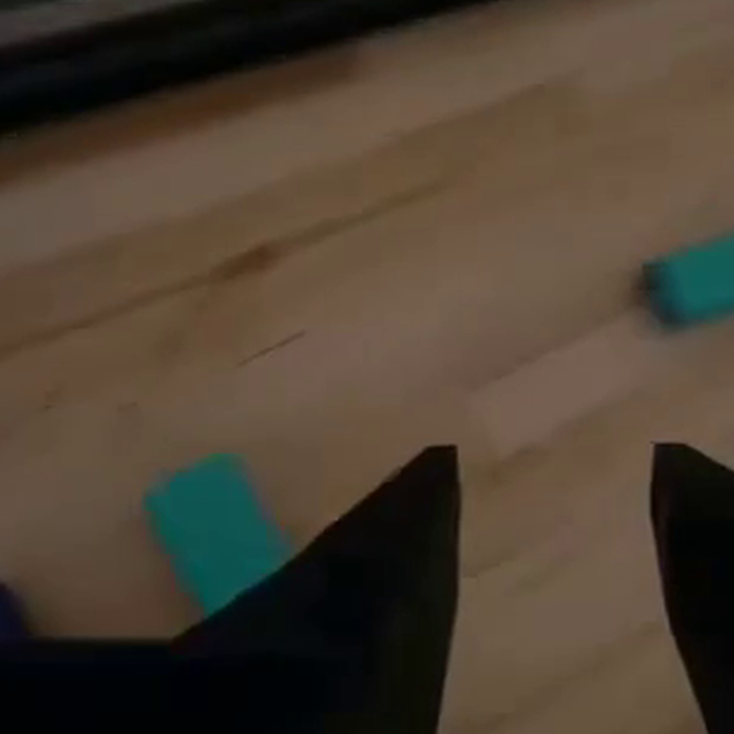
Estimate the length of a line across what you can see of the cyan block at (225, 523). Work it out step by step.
True span ≈ 2.4 cm
Edges: (170, 556), (259, 504)
Apparent span = √((259 - 170)² + (556 - 504)²) = 103 px
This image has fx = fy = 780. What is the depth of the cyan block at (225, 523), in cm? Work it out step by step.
Distance = focal length × true span / apparent span = 780 × 2.4 / 103 = 18.2 cm
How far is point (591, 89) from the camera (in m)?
0.28
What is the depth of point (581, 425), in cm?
23.7
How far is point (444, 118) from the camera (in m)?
0.26
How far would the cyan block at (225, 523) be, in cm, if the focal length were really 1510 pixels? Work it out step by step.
Distance = focal length × true span / apparent span = 1510 × 2.4 / 103 = 35.2 cm
